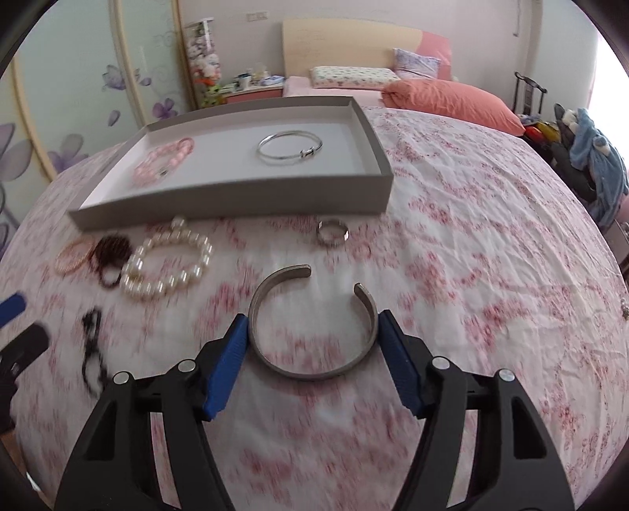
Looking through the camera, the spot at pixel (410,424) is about 8.8 centimeters away.
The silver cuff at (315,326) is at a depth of 12.3 centimeters.
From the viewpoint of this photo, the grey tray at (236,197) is 15.7 centimeters away.
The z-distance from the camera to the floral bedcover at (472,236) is 15.8 centimeters.
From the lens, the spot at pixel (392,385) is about 10.1 centimeters away.
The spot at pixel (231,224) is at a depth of 17.2 centimeters.
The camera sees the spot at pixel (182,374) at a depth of 6.5 centimeters.
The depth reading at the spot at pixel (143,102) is 104.3 centimeters.
